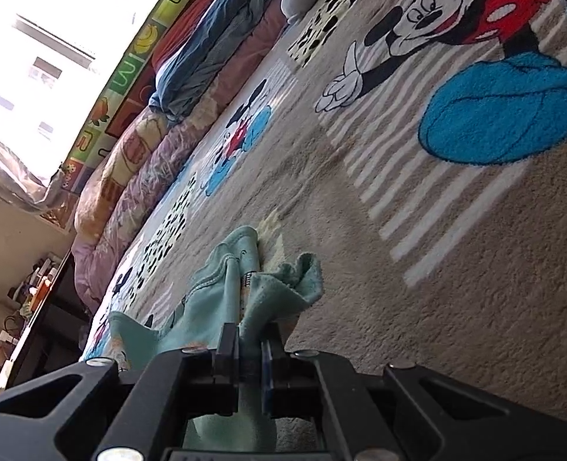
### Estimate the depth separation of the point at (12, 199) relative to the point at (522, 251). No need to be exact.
approximately 62 inches

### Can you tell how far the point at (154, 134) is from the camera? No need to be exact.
approximately 56 inches

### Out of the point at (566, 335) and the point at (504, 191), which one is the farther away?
the point at (504, 191)

